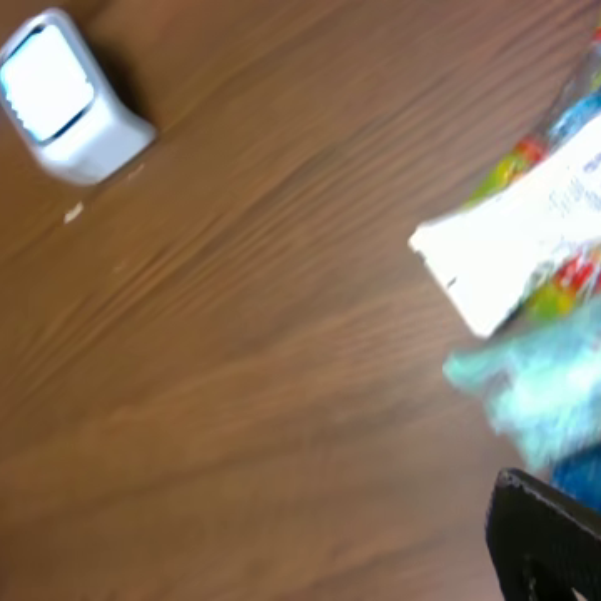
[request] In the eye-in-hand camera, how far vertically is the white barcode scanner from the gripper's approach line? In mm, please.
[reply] up: 6 mm
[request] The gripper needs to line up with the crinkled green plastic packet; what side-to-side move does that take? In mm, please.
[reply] right: 195 mm
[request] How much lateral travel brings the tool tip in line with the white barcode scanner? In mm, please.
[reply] left: 122 mm
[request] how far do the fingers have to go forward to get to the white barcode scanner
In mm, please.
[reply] 410 mm
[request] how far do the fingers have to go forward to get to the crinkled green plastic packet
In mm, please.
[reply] 174 mm
